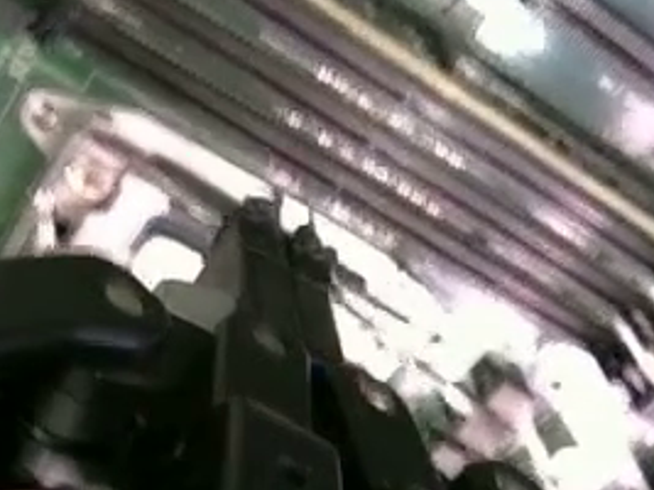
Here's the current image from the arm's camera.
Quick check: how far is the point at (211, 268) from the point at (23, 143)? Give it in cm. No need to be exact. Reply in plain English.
Straight-line distance, the point at (211, 268) to the point at (23, 143): 5 cm.
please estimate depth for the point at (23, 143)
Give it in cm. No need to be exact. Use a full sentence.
The estimated depth of the point at (23, 143) from the camera is 18 cm.
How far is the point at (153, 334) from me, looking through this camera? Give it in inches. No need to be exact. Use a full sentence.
From where the picture was taken, the point at (153, 334) is about 4 in away.
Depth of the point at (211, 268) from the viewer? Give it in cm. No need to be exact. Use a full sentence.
The point at (211, 268) lies at roughly 15 cm from the camera.
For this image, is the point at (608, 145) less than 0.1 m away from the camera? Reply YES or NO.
NO
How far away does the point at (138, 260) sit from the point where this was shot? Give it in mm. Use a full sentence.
The z-distance from the camera to the point at (138, 260) is 189 mm.
